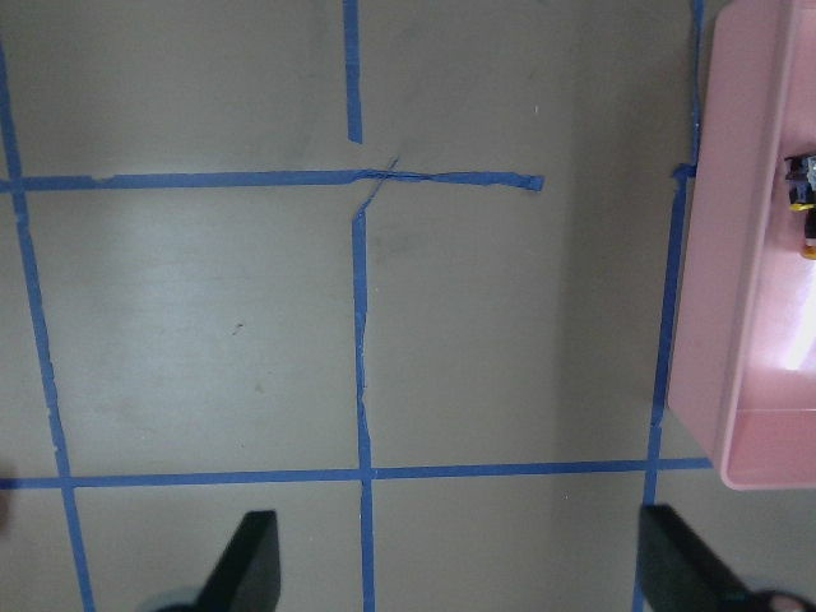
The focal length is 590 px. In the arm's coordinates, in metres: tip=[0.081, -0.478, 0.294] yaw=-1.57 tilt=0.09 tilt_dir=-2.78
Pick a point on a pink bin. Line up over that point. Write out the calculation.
Pink bin: at (749, 413)
Going straight down, the gripper lands at: (417, 312)
Gap right in the image ≈ 0.267 m
Gap up in the image ≈ -0.092 m
Image right, in the arm's axes = (cos(yaw), sin(yaw)) = (cos(-1.57), sin(-1.57)) = (0.001, -1.000)
Image up, in the arm's axes = (-sin(yaw), cos(yaw)) = (1.000, 0.001)
Move = gap right × image right + gap up × image up = 0.267 × (0.001, -1.000) + (-0.092) × (1.000, 0.001) = (-0.092, -0.267) m
New position = tip + move = (0.081, -0.478) + (-0.092, -0.267) = (-0.011, -0.745) m
Length of the move = √((-0.092)² + (-0.267)²) = 0.282 m
Lined up before moving (within 0.02 m)? 0.282 ≥ 0.02, so no
